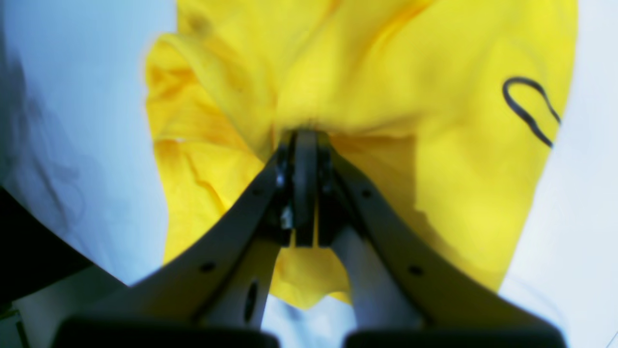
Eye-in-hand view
### Which sits in front relative to the camera, point (566, 223) or point (126, 90)?
1) point (126, 90)
2) point (566, 223)
2) point (566, 223)

### Point (2, 104) closer than 15 centimetres to the lens?
1) Yes
2) No
2) No

### I'm trying to figure out if point (161, 245) or point (552, 198) is closer to the camera. Which?
1) point (552, 198)
2) point (161, 245)
1) point (552, 198)

